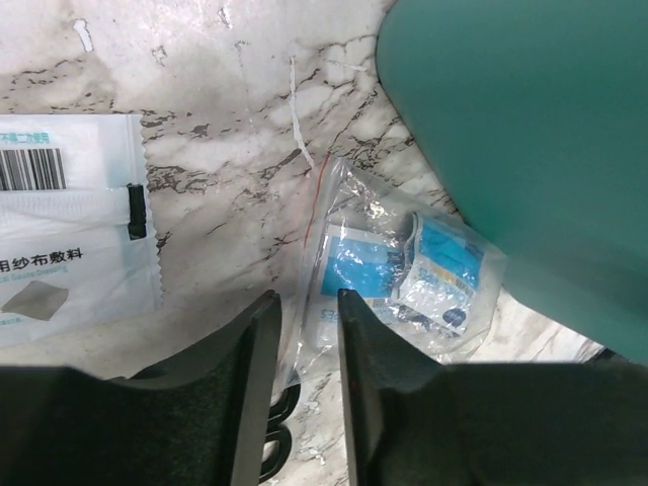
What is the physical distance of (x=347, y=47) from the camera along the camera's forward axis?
13.3 centimetres

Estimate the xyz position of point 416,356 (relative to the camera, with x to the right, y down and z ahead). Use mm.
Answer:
(19, 23, 84)

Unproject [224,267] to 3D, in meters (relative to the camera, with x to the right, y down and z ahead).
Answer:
(-0.035, 0.007, 0.136)

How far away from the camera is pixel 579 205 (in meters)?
0.12

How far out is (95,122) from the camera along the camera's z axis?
9.9 cm

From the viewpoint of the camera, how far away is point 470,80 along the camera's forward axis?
0.359ft

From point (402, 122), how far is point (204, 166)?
81 millimetres

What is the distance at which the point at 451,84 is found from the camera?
0.380 feet

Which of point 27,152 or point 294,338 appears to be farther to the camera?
point 294,338

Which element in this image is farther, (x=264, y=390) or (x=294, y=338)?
(x=294, y=338)

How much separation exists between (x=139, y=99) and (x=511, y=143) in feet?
0.34

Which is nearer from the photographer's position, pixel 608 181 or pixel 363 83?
pixel 608 181

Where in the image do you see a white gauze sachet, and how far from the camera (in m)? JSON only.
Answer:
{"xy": [61, 233], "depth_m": 0.102}

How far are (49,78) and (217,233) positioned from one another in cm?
5.9

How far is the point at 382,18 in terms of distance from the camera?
137mm

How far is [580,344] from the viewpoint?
38.5 cm

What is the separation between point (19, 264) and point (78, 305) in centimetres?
1.9

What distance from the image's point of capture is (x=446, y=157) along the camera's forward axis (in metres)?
0.15
